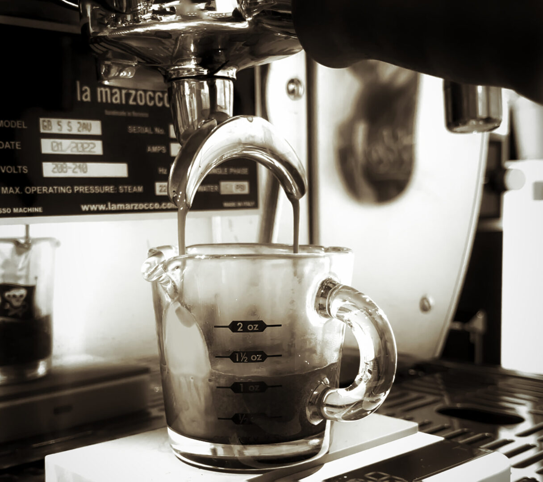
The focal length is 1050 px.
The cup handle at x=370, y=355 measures 2 cm across.
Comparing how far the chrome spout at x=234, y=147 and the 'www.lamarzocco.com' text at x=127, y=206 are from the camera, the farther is the 'www.lamarzocco.com' text.
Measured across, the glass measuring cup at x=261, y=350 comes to 7 cm.
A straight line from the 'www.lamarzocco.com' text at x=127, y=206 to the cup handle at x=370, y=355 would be 13 cm long.
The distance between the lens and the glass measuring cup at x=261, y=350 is 31 cm.
